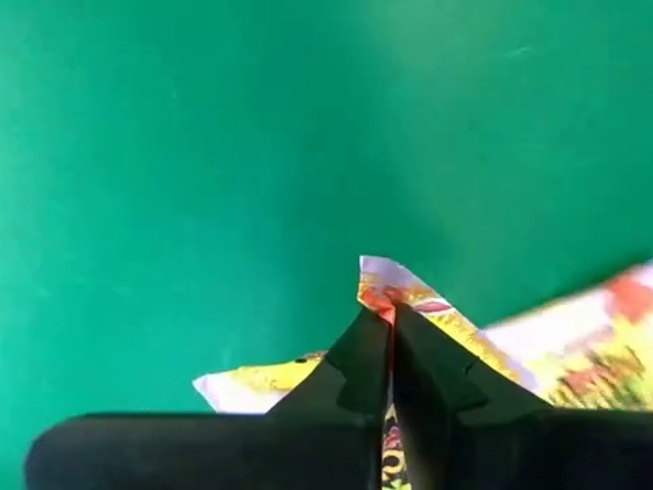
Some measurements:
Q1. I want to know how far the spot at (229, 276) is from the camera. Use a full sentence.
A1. The z-distance from the camera to the spot at (229, 276) is 0.158m.

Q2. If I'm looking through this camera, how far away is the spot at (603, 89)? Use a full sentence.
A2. The z-distance from the camera to the spot at (603, 89) is 0.130m.

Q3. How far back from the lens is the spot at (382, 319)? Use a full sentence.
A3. The image puts the spot at (382, 319) at a depth of 0.094m.

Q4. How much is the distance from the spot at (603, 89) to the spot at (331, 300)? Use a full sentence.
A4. The actual distance between the spot at (603, 89) and the spot at (331, 300) is close to 0.112m.

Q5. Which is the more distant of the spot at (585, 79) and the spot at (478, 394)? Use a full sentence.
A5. Comparing the spot at (478, 394) and the spot at (585, 79), the more distant object is the spot at (585, 79).

